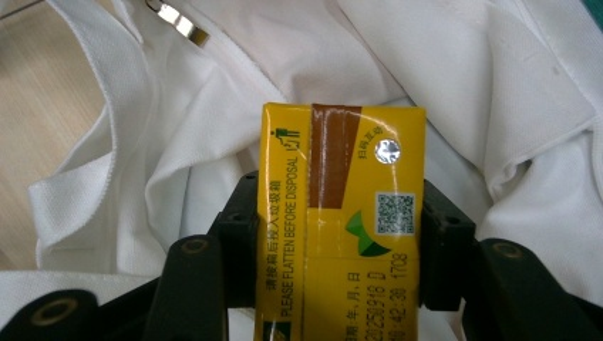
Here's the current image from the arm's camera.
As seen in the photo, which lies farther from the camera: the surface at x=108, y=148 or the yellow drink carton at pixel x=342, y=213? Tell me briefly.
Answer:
The surface at x=108, y=148 is the farther one.
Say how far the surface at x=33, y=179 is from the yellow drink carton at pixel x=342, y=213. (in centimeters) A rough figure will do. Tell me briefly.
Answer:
Straight line: 18 cm.
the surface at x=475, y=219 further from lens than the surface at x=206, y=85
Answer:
Yes.
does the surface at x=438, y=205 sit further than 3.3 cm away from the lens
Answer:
Yes.
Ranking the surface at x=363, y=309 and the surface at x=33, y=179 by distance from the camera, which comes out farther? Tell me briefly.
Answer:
Probably the surface at x=33, y=179.
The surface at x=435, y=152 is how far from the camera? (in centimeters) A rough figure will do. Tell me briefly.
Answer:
About 19 cm from the camera.
